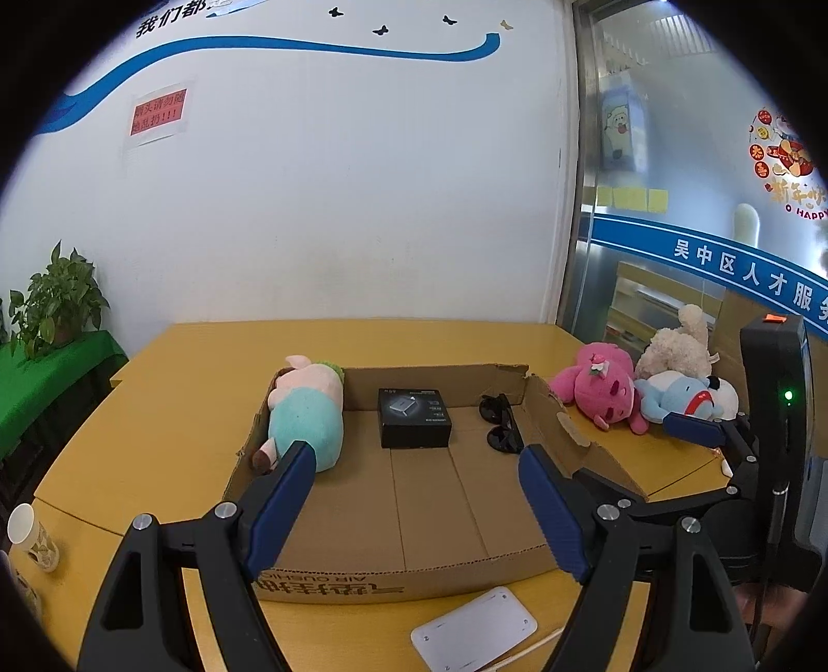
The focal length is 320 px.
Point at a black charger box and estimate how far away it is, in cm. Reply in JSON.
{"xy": [415, 418], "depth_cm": 44.2}
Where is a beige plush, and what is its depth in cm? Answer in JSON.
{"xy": [679, 348], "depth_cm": 49.1}
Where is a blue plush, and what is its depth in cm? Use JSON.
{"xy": [309, 416], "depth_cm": 34.7}
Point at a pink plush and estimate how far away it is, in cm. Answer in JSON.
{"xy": [599, 383], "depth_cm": 50.2}
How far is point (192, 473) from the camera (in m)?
0.34
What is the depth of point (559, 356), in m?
0.82
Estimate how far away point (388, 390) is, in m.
0.51
